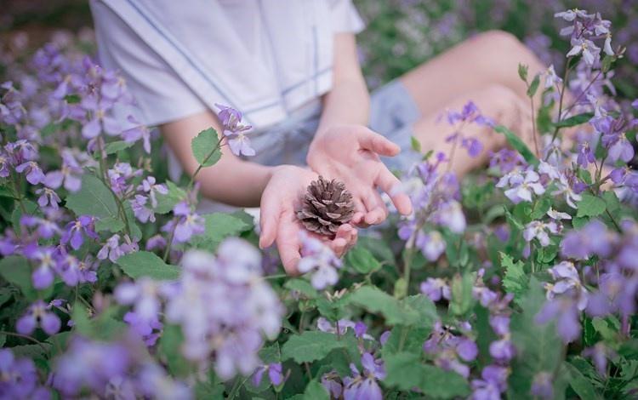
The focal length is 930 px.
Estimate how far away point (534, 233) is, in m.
0.877
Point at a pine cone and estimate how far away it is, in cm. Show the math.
Pixel: (326, 207)
Opposite edges: (311, 231), (340, 182)
Span in the image = sqrt((340 - 311)^2 + (231 - 182)^2) = 57 px
Physical span: about 5.3 cm
Distance = focal length * physical span / span in the image = 930 * 5.3 / 57 = 86.5 cm
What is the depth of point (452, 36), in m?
1.851
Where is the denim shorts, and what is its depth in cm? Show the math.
Pixel: (307, 122)
Opposite edges: (253, 145), (419, 115)
Span in the image = sqrt((419 - 253)^2 + (145 - 115)^2) = 169 px
Physical span: about 22.8 cm
Distance = focal length * physical span / span in the image = 930 * 22.8 / 169 = 125.5 cm
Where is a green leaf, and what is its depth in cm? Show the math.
Pixel: (384, 305)
Opposite edges: (352, 293), (418, 321)
Span in the image = sqrt((418 - 352)^2 + (321 - 293)^2) = 72 px
Physical span: about 5.6 cm
Distance = focal length * physical span / span in the image = 930 * 5.6 / 72 = 72.3 cm
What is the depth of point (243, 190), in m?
1.034
